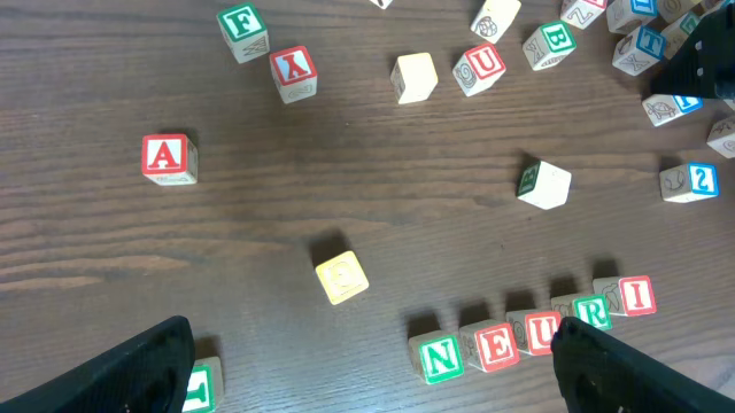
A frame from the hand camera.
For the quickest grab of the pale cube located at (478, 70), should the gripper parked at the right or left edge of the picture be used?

right

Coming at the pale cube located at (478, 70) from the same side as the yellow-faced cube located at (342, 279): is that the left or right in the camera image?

left

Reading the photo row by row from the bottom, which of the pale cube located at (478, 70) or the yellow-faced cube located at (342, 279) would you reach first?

the yellow-faced cube

